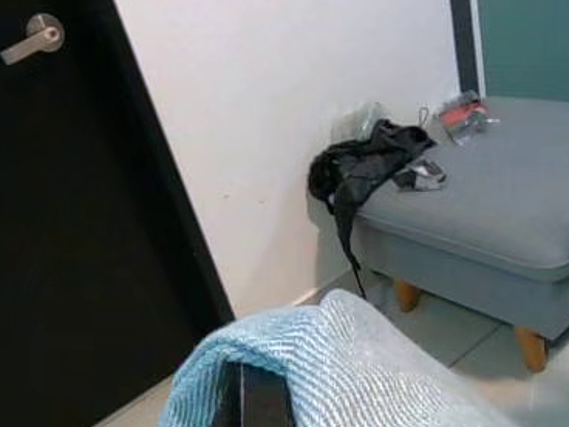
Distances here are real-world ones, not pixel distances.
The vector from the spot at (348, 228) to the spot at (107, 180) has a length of 1.6 ft.
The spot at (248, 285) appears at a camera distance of 4.5 ft.
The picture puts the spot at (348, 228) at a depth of 4.2 ft.
